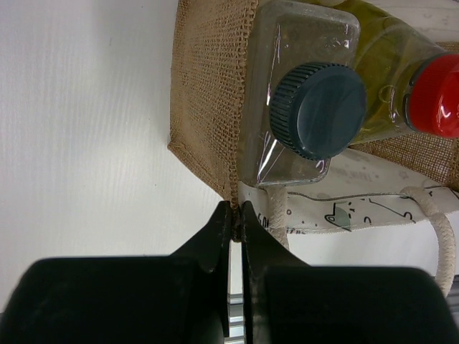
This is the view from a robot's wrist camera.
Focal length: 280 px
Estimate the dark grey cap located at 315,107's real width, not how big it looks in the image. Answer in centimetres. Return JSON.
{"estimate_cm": 3.5}
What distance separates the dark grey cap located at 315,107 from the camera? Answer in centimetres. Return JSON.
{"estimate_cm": 9.6}
